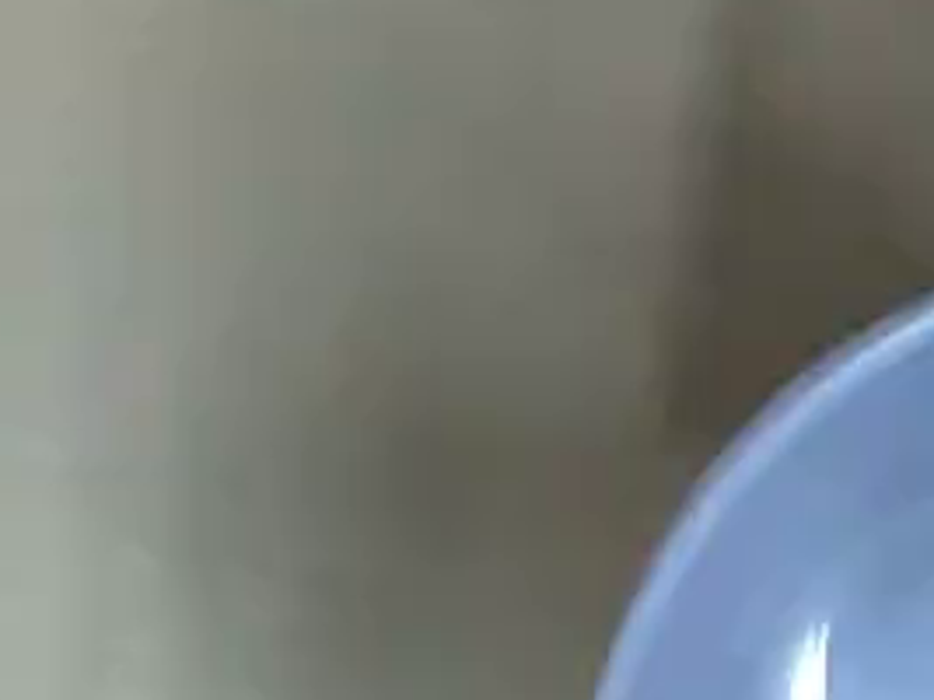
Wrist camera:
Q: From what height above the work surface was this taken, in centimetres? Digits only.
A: 20.6
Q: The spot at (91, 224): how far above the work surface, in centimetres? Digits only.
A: 0.0
